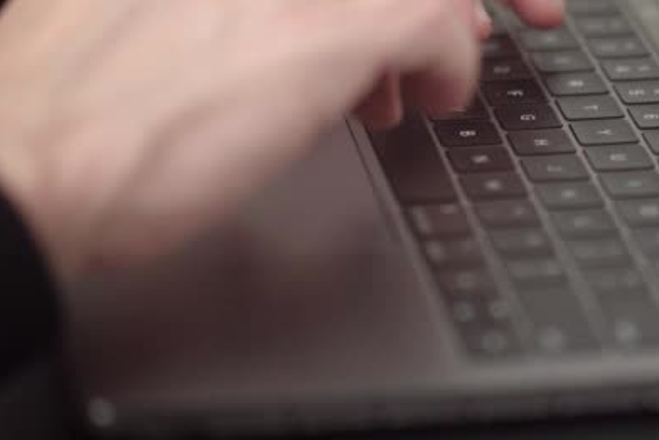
Operator: Between the keyboard key at pixel 413,164 and the laptop keyboard at pixel 589,204, what's the distance (centimetres)?
Robot: Around 5.4 cm.
Operator: The laptop keyboard at pixel 589,204: less than 20 cm from camera? Yes or no?
Robot: No.
Operator: Judging from the image, how far is the surface at 481,130 from the surface at 250,31 (centimetres)?
Robot: Around 11.2 cm.
Operator: If you stretched a string from the surface at 567,169 straight to the surface at 319,44, how long would it be (centimetres)?
Robot: Around 10.6 cm.
Operator: Tell me the distance from the viewpoint to the surface at 319,44. Use centimetres.
Robot: Around 50.4 cm.
Operator: So how far away from us is the surface at 567,169 in this picture (centimetres)?
Robot: Around 58.1 cm.
Operator: Camera-to-keyboard key at pixel 413,164 range (centimetres)?
Robot: Around 58.0 cm.
Operator: The surface at 481,130 closer than 120 cm to the lens? Yes or no?
Robot: Yes.
